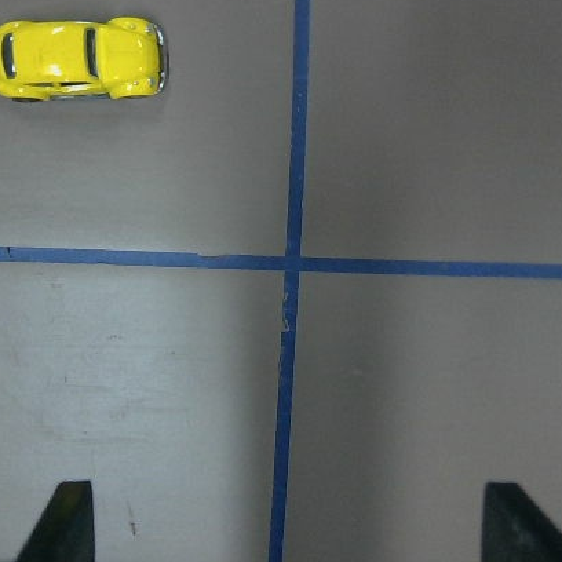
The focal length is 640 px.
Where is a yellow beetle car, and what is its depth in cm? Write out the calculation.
Position in the image: (75, 59)
Edge pixels: (72, 21), (75, 96)
Span in pixels = √((75 − 72)² + (96 − 21)²) = 75 px
True span ≈ 4.3 cm
Distance = focal length × true span / span in pixels = 640 × 4.3 / 75 = 36.7 cm
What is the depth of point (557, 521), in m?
0.463
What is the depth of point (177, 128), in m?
0.421
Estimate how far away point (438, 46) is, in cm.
41.4
